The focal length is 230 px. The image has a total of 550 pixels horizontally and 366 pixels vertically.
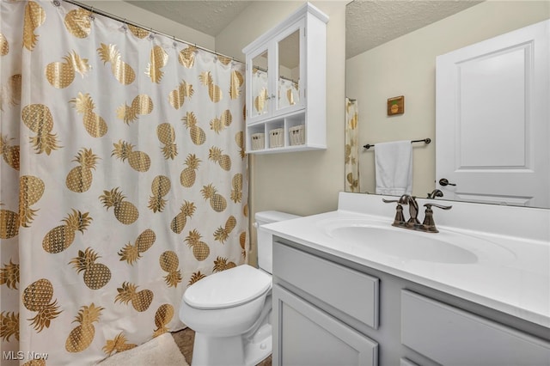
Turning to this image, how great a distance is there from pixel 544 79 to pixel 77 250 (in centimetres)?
205

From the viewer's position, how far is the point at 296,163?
59.5 inches

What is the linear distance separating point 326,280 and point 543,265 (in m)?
0.51

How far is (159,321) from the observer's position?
1.50 m

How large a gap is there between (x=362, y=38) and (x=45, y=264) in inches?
76.4

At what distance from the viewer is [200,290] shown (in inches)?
45.6

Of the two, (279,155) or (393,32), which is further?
(279,155)

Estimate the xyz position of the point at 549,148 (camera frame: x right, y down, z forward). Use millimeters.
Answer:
(816, -103, 698)

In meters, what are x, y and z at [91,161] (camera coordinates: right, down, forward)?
(-1.01, -0.12, 1.29)

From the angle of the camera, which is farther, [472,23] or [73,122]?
[73,122]

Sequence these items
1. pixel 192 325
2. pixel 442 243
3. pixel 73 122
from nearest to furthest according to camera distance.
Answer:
pixel 442 243 → pixel 192 325 → pixel 73 122

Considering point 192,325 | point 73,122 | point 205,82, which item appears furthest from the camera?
point 205,82

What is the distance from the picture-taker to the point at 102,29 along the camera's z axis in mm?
1312

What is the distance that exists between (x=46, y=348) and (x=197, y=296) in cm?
84

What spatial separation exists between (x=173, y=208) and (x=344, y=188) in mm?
1089

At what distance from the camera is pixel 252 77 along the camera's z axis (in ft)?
5.20

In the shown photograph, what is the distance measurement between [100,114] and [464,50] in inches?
68.3

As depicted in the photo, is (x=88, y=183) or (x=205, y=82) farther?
(x=205, y=82)

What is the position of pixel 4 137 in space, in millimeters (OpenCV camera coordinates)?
(-1315, -224, 1144)

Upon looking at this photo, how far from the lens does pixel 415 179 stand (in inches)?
39.1

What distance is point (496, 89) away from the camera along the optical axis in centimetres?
79

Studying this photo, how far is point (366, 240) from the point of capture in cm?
95

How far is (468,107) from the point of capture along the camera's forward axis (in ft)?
2.78
